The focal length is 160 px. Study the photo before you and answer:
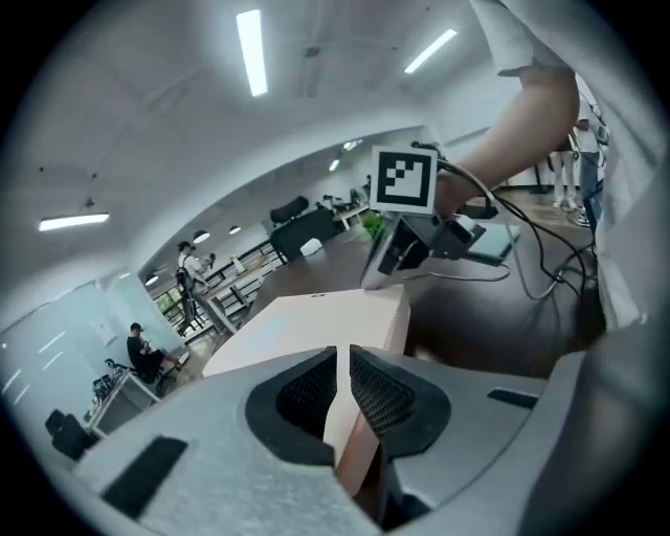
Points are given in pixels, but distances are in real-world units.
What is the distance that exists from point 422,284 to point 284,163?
3.295 m

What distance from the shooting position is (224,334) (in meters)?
2.327

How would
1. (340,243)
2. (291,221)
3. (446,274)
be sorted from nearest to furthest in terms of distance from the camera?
(446,274) < (340,243) < (291,221)

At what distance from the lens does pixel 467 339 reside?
15.6 centimetres

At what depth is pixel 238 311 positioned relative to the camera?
3085mm

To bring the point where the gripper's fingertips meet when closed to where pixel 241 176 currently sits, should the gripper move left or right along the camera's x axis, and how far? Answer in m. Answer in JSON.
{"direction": "left", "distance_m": 1.870}

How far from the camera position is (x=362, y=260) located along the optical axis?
54.8 centimetres

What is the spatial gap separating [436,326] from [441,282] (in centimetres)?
10.4

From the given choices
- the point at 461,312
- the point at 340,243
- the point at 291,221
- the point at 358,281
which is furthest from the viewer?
the point at 291,221

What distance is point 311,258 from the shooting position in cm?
89.2

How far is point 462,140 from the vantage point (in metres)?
2.798

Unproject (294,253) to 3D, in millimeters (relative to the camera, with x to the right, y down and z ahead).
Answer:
(-402, -119, 1332)

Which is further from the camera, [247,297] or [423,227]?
[247,297]

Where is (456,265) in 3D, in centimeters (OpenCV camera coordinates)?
(23.5, -0.5, 28.1)

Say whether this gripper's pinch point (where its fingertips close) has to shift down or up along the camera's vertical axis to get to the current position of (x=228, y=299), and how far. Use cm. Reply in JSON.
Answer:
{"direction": "down", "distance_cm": 66.5}

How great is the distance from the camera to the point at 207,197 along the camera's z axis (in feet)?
7.635

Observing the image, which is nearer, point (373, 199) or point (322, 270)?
point (373, 199)

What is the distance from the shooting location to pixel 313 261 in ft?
2.666

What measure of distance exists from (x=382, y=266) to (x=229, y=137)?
380.5 centimetres

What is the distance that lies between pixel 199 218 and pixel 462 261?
4029 mm

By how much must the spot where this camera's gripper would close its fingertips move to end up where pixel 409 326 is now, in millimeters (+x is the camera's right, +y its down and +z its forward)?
(96, 36, 113)

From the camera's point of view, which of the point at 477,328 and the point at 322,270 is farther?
the point at 322,270

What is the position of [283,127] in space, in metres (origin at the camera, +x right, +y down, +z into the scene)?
(-1.123, -2.722, 2.366)

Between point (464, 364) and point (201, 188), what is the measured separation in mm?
3842

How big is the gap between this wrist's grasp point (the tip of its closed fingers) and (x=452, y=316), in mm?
176

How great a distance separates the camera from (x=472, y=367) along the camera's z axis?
0.125m

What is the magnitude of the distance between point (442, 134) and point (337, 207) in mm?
3475
